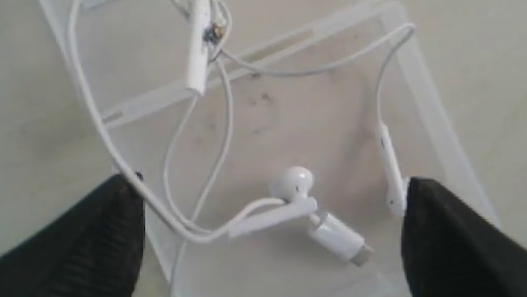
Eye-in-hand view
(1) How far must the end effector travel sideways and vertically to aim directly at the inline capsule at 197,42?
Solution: 2.6 centimeters left, then 2.7 centimeters up
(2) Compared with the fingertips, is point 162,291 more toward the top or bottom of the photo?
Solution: bottom
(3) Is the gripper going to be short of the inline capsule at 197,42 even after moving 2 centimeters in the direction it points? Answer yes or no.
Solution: yes
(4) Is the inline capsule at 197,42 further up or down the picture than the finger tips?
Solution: up
